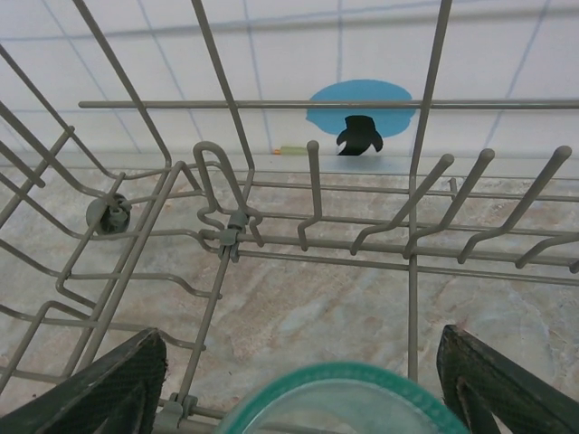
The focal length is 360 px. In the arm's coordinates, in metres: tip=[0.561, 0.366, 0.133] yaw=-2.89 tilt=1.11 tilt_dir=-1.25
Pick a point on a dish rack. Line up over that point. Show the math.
Dish rack: pixel (226, 241)
Spot straight below the gripper: (333, 416)
Offset right in the image ≈ -0.056 m
Offset up in the image ≈ 0.089 m
Image right, in the arm's axes = (cos(yaw), sin(yaw)) = (cos(-2.89), sin(-2.89)) = (-0.969, -0.249)
Image up, in the arm's axes = (-sin(yaw), cos(yaw)) = (0.249, -0.969)
Move = offset right × image right + offset up × image up = -0.056 × (-0.969, -0.249) + 0.089 × (0.249, -0.969) = (0.076, -0.072) m
Goal = tip + move = (0.561, 0.366) + (0.076, -0.072) = (0.637, 0.294) m
Length of the move = √(0.076² + (-0.072)²) = 0.105 m
Lined up to begin with (within 0.02 m)? 0.105 ≥ 0.02, so no
